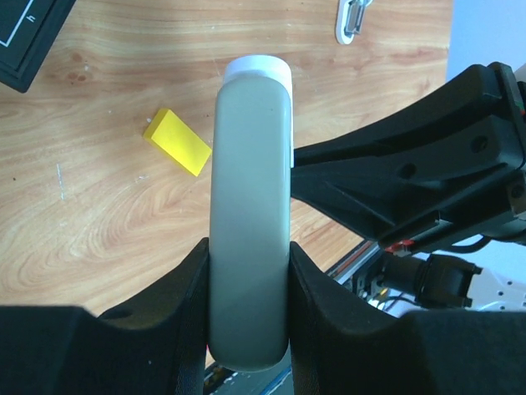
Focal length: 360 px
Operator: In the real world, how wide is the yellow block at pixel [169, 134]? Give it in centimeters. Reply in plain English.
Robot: A grasp on the yellow block at pixel [169, 134] requires a jaw opening of about 2.5 cm.
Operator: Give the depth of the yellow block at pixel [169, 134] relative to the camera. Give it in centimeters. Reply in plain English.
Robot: From the viewpoint of this photo, the yellow block at pixel [169, 134] is 24.9 cm away.
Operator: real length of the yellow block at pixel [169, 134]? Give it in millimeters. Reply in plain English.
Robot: The actual length of the yellow block at pixel [169, 134] is close to 51 mm.
